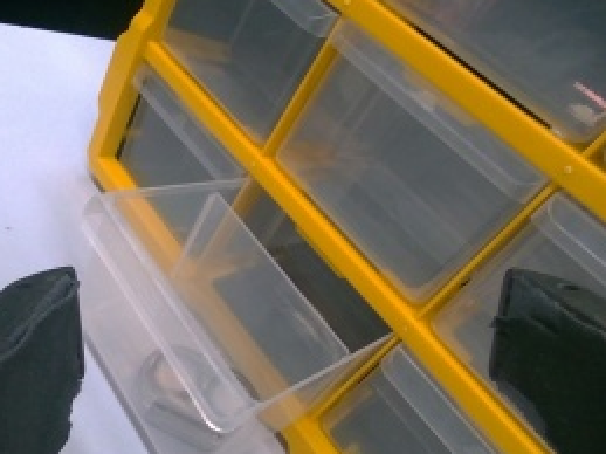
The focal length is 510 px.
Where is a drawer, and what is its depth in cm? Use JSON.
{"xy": [405, 172], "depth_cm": 23.5}
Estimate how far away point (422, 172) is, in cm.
22.9
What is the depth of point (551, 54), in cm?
19.2
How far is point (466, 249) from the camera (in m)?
0.221
